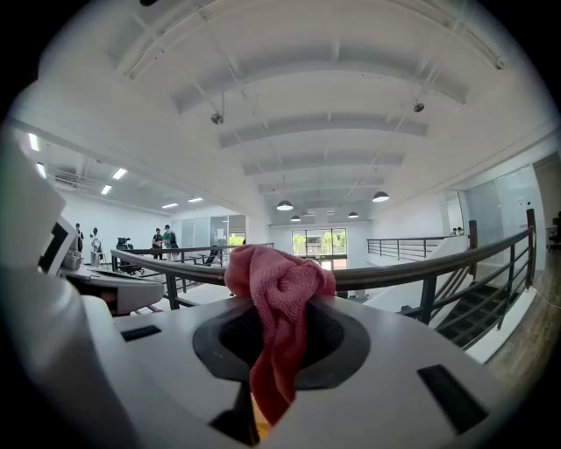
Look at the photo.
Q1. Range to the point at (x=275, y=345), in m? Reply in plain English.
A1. Around 0.079 meters.

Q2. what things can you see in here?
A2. there's a pinkish-red cloth, dark railings, hanging lamps, ceiling lights, windows, a staircase and a few people in the background.

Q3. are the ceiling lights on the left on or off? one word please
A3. on

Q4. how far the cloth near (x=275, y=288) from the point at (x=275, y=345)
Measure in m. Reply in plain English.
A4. Straight line: 0.050 meters.

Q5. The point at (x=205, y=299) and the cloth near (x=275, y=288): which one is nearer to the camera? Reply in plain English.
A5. The cloth near (x=275, y=288), I think.

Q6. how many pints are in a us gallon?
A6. there are 8 pints in a us gallon.

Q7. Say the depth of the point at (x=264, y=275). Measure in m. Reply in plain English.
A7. 0.082 meters.

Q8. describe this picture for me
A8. a fisheye view from a gripper shows a reddish cloth in front of a railing, overlooking a bright white room with a curved, beamed ceiling.

